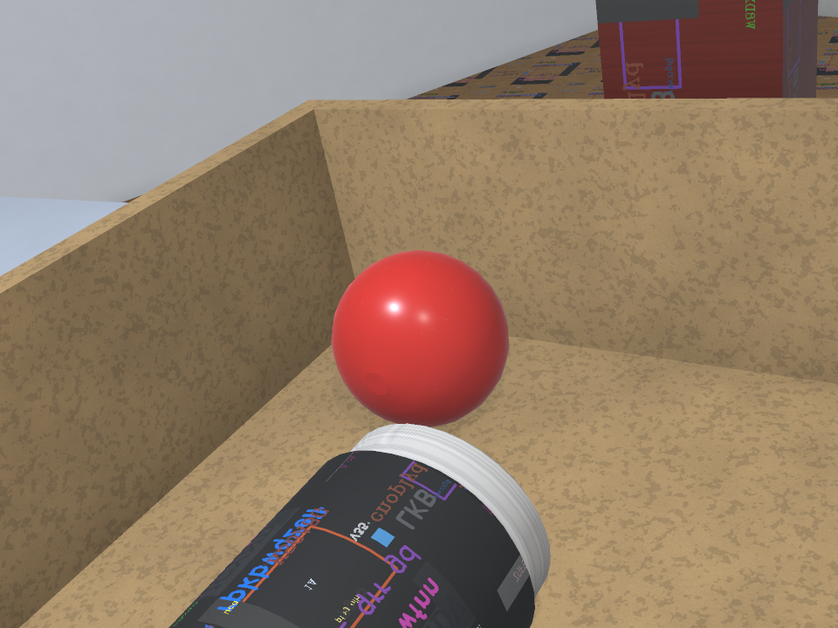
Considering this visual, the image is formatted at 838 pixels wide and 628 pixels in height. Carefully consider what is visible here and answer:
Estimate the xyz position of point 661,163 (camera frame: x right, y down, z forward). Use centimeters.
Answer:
(9.7, -6.1, 38.0)

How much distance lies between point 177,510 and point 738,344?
248 mm

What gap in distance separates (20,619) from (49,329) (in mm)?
109

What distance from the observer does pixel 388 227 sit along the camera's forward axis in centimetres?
47.3

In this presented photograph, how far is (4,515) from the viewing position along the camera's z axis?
1.117 ft

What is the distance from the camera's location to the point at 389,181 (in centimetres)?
45.8

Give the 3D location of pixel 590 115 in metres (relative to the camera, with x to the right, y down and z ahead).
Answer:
(0.070, -0.081, 0.385)

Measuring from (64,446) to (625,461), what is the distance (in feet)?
0.710

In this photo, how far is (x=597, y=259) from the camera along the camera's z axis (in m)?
0.419

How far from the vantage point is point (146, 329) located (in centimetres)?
38.6

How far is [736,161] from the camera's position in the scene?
0.363 metres

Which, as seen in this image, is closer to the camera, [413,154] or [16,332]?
[16,332]

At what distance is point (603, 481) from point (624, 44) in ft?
0.585

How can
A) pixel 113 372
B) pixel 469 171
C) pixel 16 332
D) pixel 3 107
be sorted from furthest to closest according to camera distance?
pixel 3 107 → pixel 469 171 → pixel 113 372 → pixel 16 332

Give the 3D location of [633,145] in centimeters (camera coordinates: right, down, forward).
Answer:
(8.7, -6.8, 38.2)

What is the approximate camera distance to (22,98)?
2.689 m

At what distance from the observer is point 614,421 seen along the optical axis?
0.394 m

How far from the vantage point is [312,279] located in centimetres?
47.4

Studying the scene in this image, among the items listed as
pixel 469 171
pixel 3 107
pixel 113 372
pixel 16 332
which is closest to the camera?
pixel 16 332

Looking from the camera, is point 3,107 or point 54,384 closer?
point 54,384

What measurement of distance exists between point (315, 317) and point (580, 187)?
15.4 cm

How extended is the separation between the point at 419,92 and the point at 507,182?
3.041m
